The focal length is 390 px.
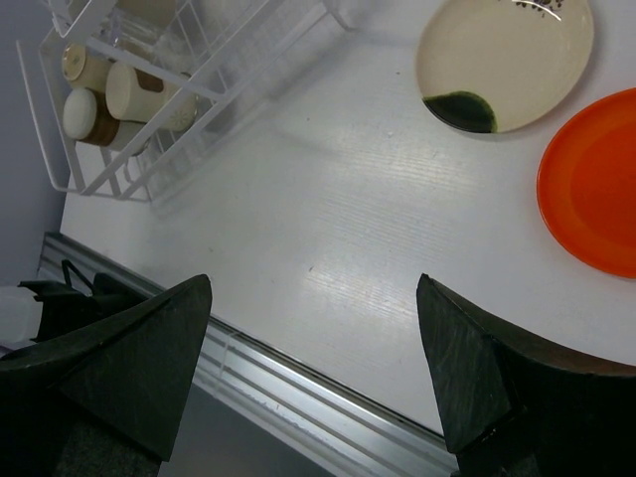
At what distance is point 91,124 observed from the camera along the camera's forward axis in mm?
479

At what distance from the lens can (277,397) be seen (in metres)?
0.48

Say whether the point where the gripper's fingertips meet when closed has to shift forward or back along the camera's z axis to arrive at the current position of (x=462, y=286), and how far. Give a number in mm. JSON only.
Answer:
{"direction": "forward", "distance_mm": 230}

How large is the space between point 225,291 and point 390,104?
31.8 centimetres

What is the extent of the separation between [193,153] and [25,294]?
0.906 feet

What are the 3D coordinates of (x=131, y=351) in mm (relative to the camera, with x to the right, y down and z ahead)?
(-45, 26, 90)

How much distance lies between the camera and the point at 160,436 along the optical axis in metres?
0.10

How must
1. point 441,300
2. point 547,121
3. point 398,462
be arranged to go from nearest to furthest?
1. point 441,300
2. point 547,121
3. point 398,462

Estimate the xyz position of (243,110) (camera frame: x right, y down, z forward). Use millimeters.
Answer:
(-110, -169, 523)

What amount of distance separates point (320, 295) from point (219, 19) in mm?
413

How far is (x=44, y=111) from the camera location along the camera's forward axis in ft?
1.77

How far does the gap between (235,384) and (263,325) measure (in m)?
0.09

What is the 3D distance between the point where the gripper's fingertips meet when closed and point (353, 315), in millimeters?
297

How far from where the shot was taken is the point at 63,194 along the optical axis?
75.5cm

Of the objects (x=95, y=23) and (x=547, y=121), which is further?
(x=547, y=121)

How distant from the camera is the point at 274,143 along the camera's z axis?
0.50 meters

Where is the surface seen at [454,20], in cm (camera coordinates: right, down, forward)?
(12.9, -21.7, 38.8)

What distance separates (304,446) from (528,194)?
370 millimetres

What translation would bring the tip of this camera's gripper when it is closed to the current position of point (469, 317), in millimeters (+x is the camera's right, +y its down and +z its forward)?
(42, 2, -50)

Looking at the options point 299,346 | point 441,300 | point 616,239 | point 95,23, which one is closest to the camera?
point 441,300

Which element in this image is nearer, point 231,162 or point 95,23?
point 95,23

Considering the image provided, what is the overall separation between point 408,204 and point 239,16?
0.35 m

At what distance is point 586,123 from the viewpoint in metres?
0.32

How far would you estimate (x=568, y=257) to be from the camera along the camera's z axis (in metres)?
0.34

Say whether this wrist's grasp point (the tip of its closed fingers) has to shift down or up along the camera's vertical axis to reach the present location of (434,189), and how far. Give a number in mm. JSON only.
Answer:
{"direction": "up", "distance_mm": 66}

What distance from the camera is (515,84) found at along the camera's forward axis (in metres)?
0.36

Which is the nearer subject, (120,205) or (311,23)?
(311,23)
